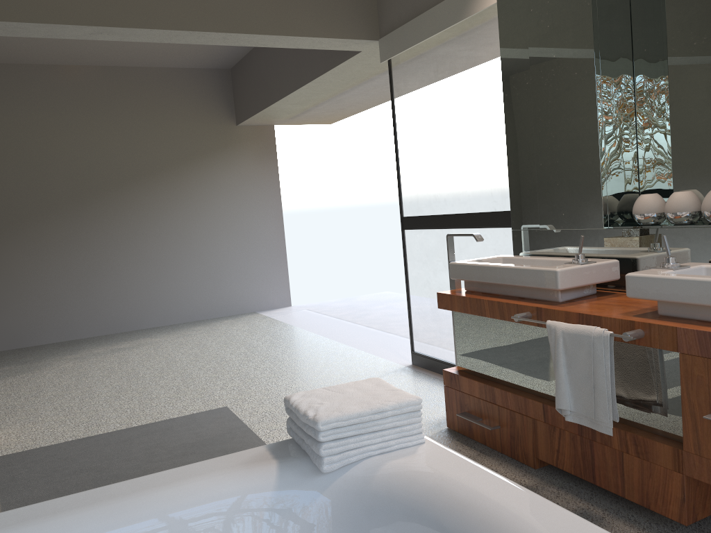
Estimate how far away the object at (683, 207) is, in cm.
246.9
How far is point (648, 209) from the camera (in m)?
2.541
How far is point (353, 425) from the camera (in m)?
1.690
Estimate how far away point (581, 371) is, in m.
2.173
